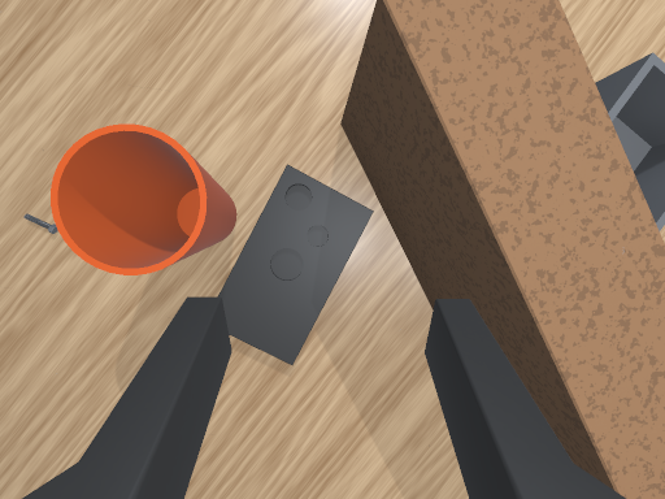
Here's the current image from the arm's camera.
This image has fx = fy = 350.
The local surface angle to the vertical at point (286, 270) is 89°.
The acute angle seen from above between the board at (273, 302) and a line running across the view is 62°.
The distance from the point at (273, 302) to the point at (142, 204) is 0.11 m.
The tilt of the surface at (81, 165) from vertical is 5°.
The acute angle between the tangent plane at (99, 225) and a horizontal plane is 85°.
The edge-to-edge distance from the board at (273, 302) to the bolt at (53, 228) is 0.13 m.
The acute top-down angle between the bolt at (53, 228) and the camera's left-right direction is 26°.
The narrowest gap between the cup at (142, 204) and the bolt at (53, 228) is 0.08 m.
